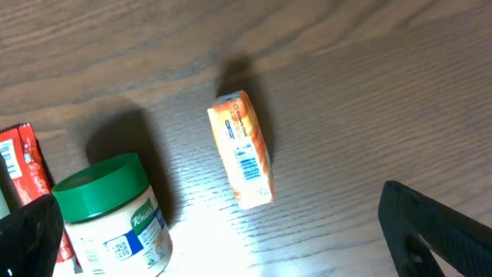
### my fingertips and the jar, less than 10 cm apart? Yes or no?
No

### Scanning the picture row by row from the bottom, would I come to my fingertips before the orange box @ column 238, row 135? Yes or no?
Yes

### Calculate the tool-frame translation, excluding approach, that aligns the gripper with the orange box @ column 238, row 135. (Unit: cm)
2 to the right, 4 down

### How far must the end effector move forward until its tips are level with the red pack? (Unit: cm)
16

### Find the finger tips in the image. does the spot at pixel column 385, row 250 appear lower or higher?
Lower

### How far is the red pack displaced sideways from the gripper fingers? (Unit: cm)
17 to the left

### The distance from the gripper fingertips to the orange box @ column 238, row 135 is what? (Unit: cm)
11

